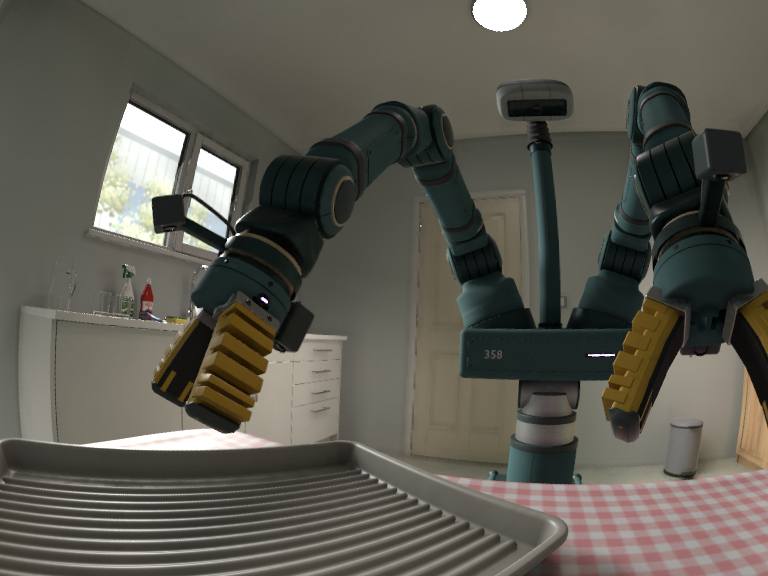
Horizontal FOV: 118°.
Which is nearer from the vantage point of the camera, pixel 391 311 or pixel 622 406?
pixel 622 406

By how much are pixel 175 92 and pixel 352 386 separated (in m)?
2.54

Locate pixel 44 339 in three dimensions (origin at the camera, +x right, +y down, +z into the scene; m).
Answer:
(-1.194, 0.181, 0.921)

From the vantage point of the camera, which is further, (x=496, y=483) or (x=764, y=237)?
(x=764, y=237)

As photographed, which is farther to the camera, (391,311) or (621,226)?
(391,311)

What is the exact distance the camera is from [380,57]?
1.96 m

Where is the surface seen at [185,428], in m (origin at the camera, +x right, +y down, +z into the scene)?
(-0.888, 0.628, 1.427)

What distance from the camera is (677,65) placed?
1504 millimetres

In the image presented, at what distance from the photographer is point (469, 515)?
0.876 feet

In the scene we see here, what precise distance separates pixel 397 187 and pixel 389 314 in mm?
1060

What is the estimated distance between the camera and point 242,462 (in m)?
0.35

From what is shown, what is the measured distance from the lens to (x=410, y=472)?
33.8 cm

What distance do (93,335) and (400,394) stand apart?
2.19m

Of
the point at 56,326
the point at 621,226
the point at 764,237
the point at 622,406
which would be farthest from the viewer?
the point at 764,237

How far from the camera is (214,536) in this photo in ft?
0.70

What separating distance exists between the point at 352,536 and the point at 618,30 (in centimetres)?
237.4

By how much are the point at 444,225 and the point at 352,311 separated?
2.37m

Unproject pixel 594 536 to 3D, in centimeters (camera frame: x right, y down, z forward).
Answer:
(16.9, 19.9, 22.0)

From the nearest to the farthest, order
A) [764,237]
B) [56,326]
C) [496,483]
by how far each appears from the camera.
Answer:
[496,483] < [56,326] < [764,237]

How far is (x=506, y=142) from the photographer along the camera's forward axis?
107.96 inches

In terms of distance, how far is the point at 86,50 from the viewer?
126.2 centimetres

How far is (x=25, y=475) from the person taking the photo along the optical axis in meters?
0.20

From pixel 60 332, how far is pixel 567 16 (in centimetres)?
263.8
